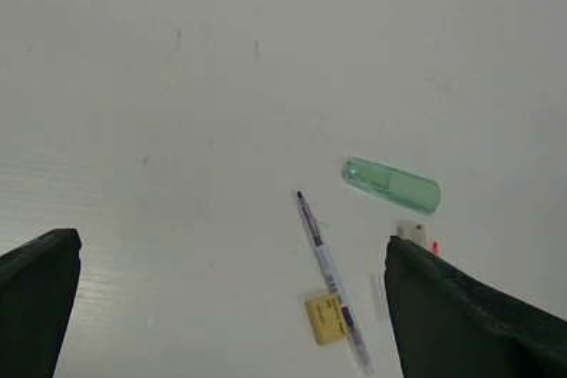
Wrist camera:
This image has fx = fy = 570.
Prompt: In this picture, the grey pen seen at [326, 263] is left of the gripper or right?
Response: Right

Prompt: Relative to the TCP, is the yellow block seen at [326, 315] off to the right? Return a boolean.
Response: True

Prompt: Forward distance along the gripper's axis, fingertips to the yellow block seen at [326, 315]?
Response: ~10.3 cm

